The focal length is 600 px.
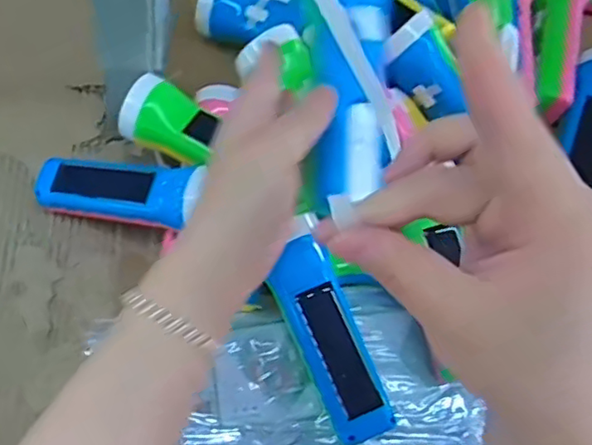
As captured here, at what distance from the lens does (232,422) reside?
1.386 feet

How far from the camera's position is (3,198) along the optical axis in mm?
489

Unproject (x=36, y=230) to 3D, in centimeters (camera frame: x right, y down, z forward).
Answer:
(-22.2, 0.6, 47.9)

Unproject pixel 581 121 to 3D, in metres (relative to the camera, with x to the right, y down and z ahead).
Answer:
(0.232, -0.078, 0.587)

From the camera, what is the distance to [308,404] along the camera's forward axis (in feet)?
1.43

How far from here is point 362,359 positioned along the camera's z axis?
1.386 feet

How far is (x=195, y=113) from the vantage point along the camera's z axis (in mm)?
474

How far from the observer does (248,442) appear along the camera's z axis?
420 millimetres

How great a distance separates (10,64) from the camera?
1.835 ft

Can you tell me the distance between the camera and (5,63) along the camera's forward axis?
55.9cm

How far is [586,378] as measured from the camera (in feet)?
0.80

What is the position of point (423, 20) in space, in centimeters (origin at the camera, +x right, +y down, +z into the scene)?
(9.0, -15.1, 52.1)

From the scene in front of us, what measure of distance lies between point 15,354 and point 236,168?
25.8 centimetres
